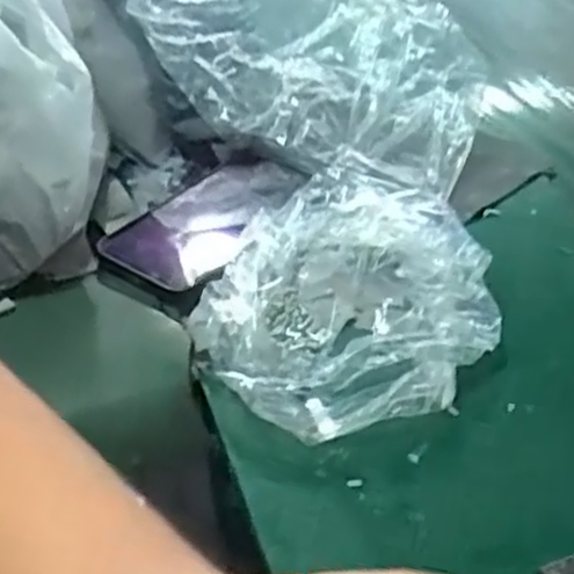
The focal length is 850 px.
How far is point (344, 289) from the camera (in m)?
0.437
